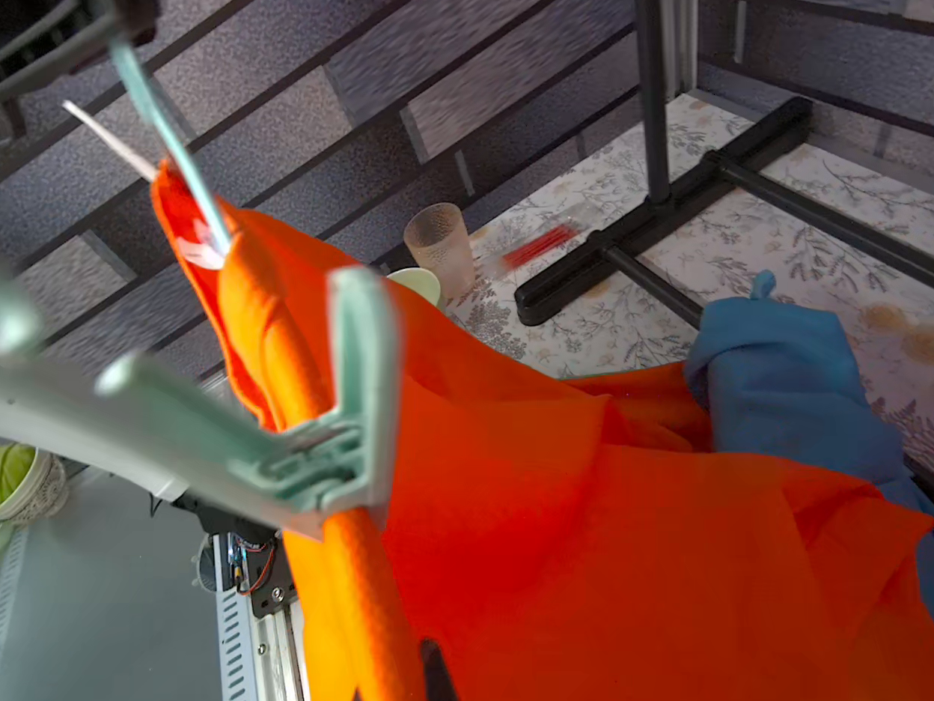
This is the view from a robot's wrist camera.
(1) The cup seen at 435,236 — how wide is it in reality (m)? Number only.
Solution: 0.068
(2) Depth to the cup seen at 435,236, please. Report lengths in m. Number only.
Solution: 0.676
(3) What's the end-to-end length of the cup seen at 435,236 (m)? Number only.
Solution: 0.114
